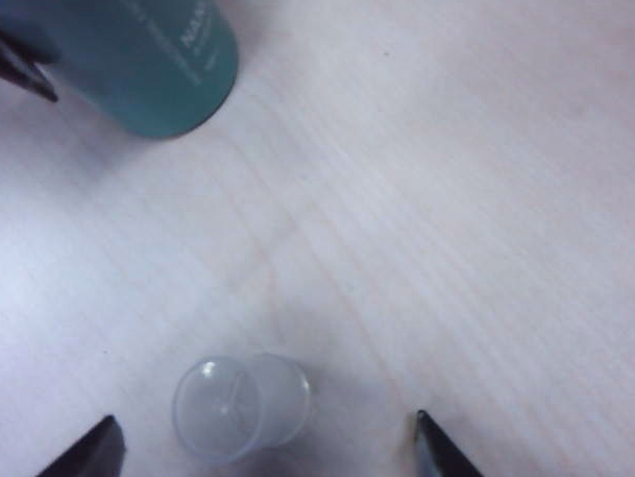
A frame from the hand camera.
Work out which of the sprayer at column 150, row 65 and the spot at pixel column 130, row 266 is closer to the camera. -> The sprayer at column 150, row 65
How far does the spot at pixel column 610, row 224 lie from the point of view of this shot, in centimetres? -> Around 10.8 cm
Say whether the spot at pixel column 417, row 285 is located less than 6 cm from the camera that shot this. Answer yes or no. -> No
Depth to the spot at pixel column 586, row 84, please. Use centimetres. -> Around 11.7 cm
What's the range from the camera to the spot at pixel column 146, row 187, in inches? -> Around 5.6 in
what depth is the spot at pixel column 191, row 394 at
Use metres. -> Around 0.116 m
